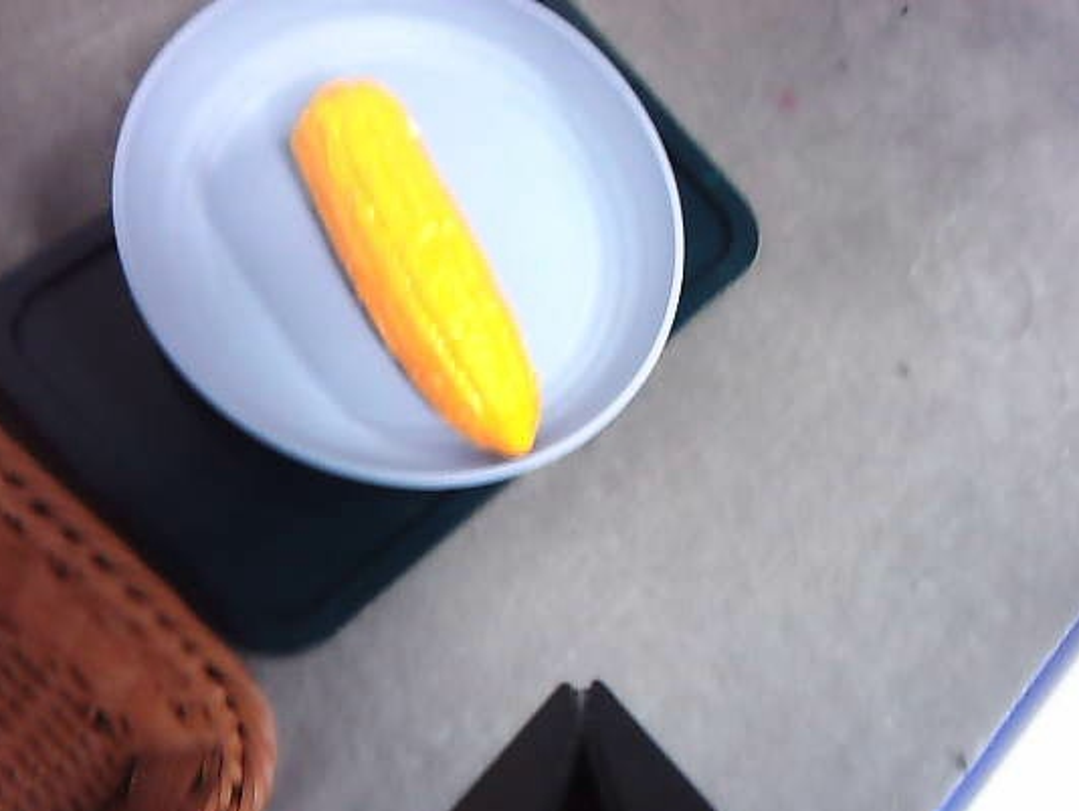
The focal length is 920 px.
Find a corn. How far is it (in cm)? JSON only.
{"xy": [409, 251], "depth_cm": 31.4}
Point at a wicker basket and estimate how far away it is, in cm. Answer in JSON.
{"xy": [97, 739], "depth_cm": 28.6}
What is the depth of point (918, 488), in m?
0.397
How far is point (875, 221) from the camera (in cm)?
42.5
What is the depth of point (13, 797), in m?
0.277
